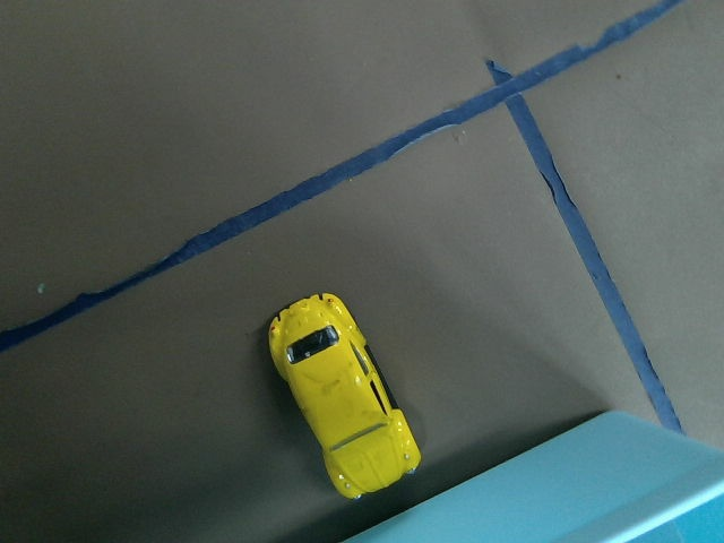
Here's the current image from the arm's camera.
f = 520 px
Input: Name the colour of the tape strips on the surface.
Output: Dark blue
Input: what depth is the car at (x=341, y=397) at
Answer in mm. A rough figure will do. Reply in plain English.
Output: Maybe 246 mm.
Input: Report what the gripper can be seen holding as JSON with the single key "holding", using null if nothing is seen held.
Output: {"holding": null}
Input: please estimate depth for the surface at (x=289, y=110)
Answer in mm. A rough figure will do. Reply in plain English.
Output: Close to 278 mm.
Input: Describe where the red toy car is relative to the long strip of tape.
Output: The toy car is yellow, not red, and it is below the long strip of tape in the image.
